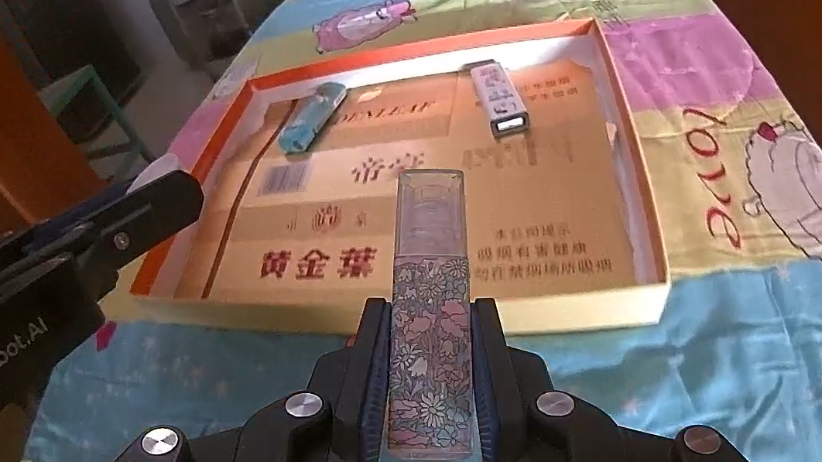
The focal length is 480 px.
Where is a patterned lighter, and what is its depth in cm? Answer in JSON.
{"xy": [432, 352], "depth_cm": 10.8}
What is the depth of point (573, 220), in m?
0.246
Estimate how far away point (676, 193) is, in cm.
24.1
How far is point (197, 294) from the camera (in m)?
0.277
